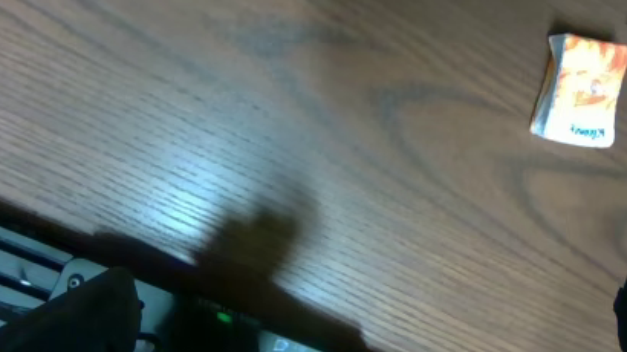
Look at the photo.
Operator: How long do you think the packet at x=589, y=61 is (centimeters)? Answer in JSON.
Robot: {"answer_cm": 7.2}
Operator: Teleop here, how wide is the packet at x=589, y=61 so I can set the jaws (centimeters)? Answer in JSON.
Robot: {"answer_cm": 4.9}
